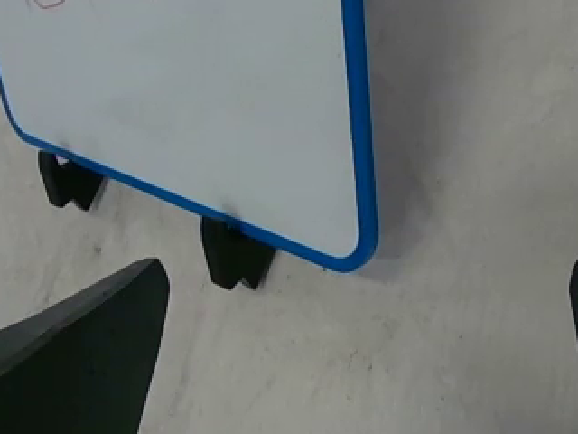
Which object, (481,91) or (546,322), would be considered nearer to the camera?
(546,322)

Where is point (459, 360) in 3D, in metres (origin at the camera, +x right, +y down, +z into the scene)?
(0.059, 0.050, 0.240)

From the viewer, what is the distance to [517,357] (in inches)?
8.92

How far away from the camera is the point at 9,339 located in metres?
0.11

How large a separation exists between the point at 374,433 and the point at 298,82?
127 mm

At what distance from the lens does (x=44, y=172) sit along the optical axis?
0.40 metres

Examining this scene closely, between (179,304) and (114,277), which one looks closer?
(114,277)

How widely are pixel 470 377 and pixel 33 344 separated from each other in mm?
169

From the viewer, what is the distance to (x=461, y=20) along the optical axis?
28.0 cm

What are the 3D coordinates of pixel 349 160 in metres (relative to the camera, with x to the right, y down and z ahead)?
(0.020, -0.019, 0.230)

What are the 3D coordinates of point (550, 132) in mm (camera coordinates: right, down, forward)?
(93, -30, 240)

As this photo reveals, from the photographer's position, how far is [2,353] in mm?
99

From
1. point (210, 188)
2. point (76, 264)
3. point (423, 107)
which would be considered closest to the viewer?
point (423, 107)

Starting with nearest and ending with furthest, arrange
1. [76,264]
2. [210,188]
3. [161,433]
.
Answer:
[210,188] → [161,433] → [76,264]

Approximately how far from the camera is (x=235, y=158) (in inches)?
11.01

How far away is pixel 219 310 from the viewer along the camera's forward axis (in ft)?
1.07

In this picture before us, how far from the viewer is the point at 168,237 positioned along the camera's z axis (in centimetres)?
36.5

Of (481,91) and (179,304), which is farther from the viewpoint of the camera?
(179,304)

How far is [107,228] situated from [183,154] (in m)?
0.12

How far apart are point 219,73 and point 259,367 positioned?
0.12m

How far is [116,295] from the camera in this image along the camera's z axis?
12.7cm

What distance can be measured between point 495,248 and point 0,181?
374 mm

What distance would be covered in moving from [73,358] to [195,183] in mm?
202
